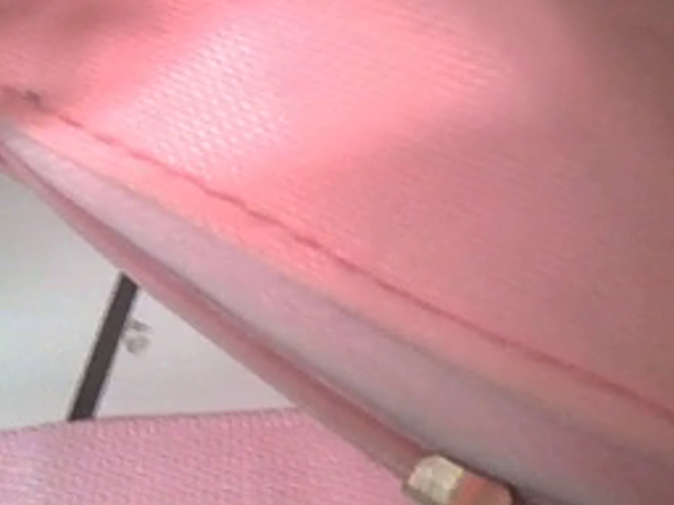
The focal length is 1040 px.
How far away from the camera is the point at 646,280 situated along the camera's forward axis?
0.086 m

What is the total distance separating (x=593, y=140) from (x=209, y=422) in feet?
0.217

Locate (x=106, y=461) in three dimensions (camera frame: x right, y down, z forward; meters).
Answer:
(-0.028, 0.026, 0.136)

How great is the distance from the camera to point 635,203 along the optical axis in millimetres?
88

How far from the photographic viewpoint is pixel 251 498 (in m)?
0.125

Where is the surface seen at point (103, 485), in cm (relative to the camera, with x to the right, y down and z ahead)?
(-2.8, 2.8, 13.4)

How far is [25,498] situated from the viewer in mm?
136

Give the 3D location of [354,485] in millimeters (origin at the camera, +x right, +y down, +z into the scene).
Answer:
(2, 27, 122)

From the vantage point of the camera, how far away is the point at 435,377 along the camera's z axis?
3.49 inches

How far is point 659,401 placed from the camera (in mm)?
83

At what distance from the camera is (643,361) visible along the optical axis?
3.30 inches

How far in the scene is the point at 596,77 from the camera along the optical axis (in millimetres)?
91

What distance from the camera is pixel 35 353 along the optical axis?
15.2 centimetres
